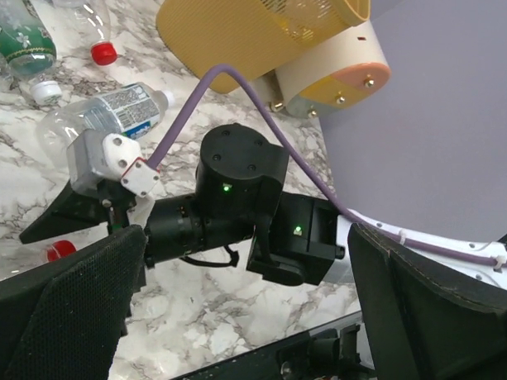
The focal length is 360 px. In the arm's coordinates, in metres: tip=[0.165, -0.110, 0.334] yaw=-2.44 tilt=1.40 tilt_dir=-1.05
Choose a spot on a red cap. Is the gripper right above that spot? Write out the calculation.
Red cap: at (63, 245)
Where the gripper would land: (10, 305)
Offset right in the image ≈ 0.023 m
Offset up in the image ≈ 0.059 m
Image right, in the arm's axes = (cos(yaw), sin(yaw)) = (cos(-2.44), sin(-2.44)) = (-0.764, -0.645)
Image up, in the arm's axes = (-sin(yaw), cos(yaw)) = (0.645, -0.764)
Move = offset right × image right + offset up × image up = 0.023 × (-0.764, -0.645) + 0.059 × (0.645, -0.764) = (0.020, -0.060) m
New position = tip + move = (0.165, -0.110) + (0.020, -0.060) = (0.185, -0.170) m
Length of the move = √(0.020² + (-0.060)²) = 0.063 m
Lined up (within 0.02 m)? 0.063 ≥ 0.02, so no
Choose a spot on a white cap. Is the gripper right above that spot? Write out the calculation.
White cap: at (46, 92)
Where the gripper would land: (10, 305)
Offset right in the image ≈ -0.034 m (measured parallel to the ground, though from here the point appears right of the landing spot)
Offset up in the image ≈ 0.224 m
Image right, in the arm's axes = (cos(yaw), sin(yaw)) = (cos(-2.44), sin(-2.44)) = (-0.764, -0.645)
Image up, in the arm's axes = (-sin(yaw), cos(yaw)) = (0.645, -0.764)
Move = offset right × image right + offset up × image up = -0.034 × (-0.764, -0.645) + 0.224 × (0.645, -0.764) = (0.170, -0.149) m
New position = tip + move = (0.165, -0.110) + (0.170, -0.149) = (0.335, -0.259) m
Length of the move = √(0.170² + (-0.149)²) = 0.226 m
Lined up (within 0.02 m)? 0.226 ≥ 0.02, so no
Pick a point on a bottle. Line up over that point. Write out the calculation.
Bottle: at (124, 111)
Where the gripper would land: (10, 305)
Offset right in the image ≈ 0.049 m
Offset up in the image ≈ 0.232 m
Image right, in the arm's axes = (cos(yaw), sin(yaw)) = (cos(-2.44), sin(-2.44)) = (-0.764, -0.645)
Image up, in the arm's axes = (-sin(yaw), cos(yaw)) = (0.645, -0.764)
Move = offset right × image right + offset up × image up = 0.049 × (-0.764, -0.645) + 0.232 × (0.645, -0.764) = (0.112, -0.209) m
New position = tip + move = (0.165, -0.110) + (0.112, -0.209) = (0.277, -0.319) m
Length of the move = √(0.112² + (-0.209)²) = 0.237 m
Lined up before the move (within 0.02 m)? 0.237 ≥ 0.02, so no
